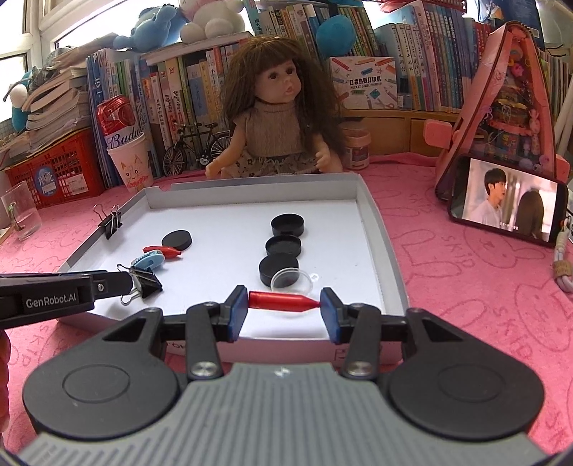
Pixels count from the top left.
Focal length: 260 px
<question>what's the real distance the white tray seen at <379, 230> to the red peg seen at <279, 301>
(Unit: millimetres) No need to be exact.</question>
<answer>~125 mm.</answer>
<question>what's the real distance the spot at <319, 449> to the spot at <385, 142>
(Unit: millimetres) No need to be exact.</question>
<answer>~483 mm.</answer>
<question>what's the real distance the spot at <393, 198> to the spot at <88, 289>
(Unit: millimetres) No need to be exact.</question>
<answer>~340 mm.</answer>
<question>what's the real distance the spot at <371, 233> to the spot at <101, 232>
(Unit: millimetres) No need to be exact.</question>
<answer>~303 mm.</answer>
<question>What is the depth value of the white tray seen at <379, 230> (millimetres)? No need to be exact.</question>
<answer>~222 mm.</answer>
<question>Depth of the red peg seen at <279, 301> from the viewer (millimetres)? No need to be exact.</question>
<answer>~140 mm.</answer>
